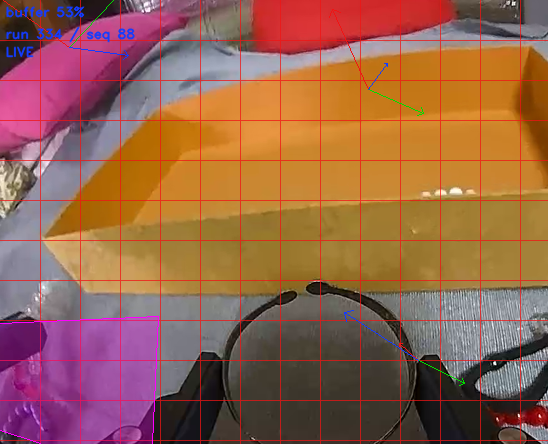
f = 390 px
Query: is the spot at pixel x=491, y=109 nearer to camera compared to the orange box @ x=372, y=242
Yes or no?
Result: No.
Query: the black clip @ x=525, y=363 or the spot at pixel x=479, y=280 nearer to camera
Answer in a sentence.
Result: From the camera's viewpoint, the closer of the black clip @ x=525, y=363 and the spot at pixel x=479, y=280 is the black clip @ x=525, y=363.
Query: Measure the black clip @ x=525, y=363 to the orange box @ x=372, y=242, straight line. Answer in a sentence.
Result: The real-world distance between the black clip @ x=525, y=363 and the orange box @ x=372, y=242 is approximately 0.090 m.
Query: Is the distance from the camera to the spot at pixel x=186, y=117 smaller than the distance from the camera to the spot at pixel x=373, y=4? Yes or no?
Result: Yes.
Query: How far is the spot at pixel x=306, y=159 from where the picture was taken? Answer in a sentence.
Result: The spot at pixel x=306, y=159 sits 0.322 m from the camera.
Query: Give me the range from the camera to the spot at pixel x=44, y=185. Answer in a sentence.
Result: The distance from the camera to the spot at pixel x=44, y=185 is 0.570 m.
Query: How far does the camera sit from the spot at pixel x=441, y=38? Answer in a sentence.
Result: In camera coordinates, the spot at pixel x=441, y=38 has a depth of 0.506 m.
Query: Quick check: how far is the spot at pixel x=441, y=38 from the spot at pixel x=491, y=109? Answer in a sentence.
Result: Measured in 3D, the distance from the spot at pixel x=441, y=38 to the spot at pixel x=491, y=109 is 0.290 m.
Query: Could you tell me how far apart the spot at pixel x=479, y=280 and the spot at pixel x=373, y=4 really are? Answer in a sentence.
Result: A string stretched from the spot at pixel x=479, y=280 to the spot at pixel x=373, y=4 would measure 0.638 m.
